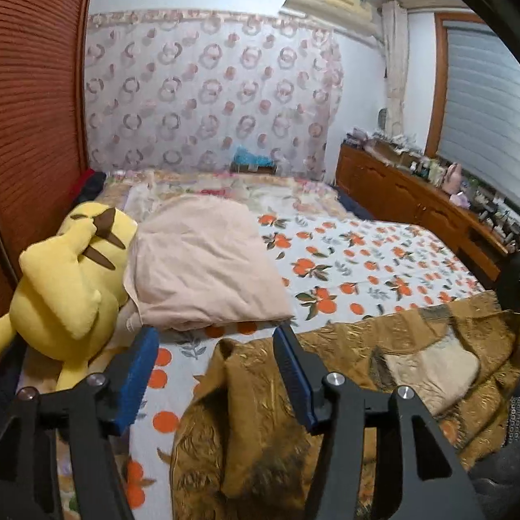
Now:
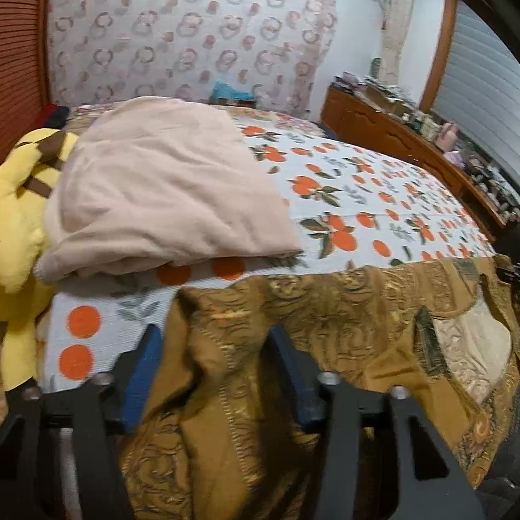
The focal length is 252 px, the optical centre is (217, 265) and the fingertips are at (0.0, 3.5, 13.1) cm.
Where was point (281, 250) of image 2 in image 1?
[279, 316]
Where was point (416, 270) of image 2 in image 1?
[376, 322]
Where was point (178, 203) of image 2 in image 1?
[215, 288]
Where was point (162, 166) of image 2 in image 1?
[203, 260]
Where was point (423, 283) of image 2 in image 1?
[381, 330]
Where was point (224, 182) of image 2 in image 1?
[244, 273]
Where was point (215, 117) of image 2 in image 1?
[238, 213]
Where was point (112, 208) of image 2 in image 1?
[177, 291]
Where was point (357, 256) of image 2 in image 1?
[335, 316]
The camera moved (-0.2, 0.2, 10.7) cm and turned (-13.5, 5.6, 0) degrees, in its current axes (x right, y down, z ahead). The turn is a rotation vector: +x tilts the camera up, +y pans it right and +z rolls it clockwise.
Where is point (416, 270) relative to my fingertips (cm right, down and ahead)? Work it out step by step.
In image 1: (376, 322)
Lens distortion: too large to triangulate
Depth by eye ≈ 14.8 cm
Right of the camera ≈ 15.3 cm
Down from the camera ≈ 0.4 cm
Offset = (right, down, depth) − fingertips = (15.3, 0.4, 14.8) − (0.0, 3.5, 13.1) = (15.3, -3.1, 1.7) cm
Between the fingers? no
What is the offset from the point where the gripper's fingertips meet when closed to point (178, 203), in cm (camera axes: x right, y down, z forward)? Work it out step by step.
In image 1: (215, 288)
Lens distortion: too large to triangulate
Depth by eye ≈ 15.1 cm
Right of the camera = (x − centre x) × depth ÷ focal length = (178 − 217) × 15.1 ÷ 252 = -2.3 cm
Down from the camera = (y − centre y) × depth ÷ focal length = (203 − 265) × 15.1 ÷ 252 = -3.7 cm
Offset = (right, down, depth) − fingertips = (-2.3, -3.7, 15.1) − (0.0, 3.5, 13.1) = (-2.3, -7.2, 2.0) cm
Between the fingers? no
